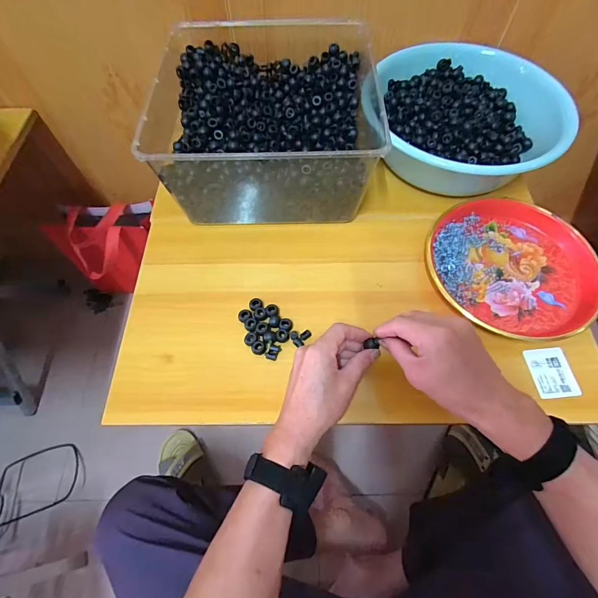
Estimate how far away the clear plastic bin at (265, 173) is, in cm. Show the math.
Edges: (131, 143), (390, 142)
Actual span ≈ 39.3 cm
Span in the image = sqrt((390 - 131)^2 + (143 - 142)^2) = 259 px
Focal length ≈ 350 px
Depth = focal length * actual span / span in the image = 350 * 39.3 / 259 = 53.1 cm
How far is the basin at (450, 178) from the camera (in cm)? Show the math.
Edges: (390, 127), (579, 126)
Actual span ≈ 29.5 cm
Span in the image = sqrt((579 - 390)^2 + (127 - 126)^2) = 189 px
Depth = focal length * actual span / span in the image = 350 * 29.5 / 189 = 54.6 cm
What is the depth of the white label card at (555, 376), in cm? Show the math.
Edges: (522, 351), (581, 394)
Actual span ≈ 8.8 cm
Span in the image = sqrt((581 - 522)^2 + (394 - 351)^2) = 73 px
Depth = focal length * actual span / span in the image = 350 * 8.8 / 73 = 42.2 cm
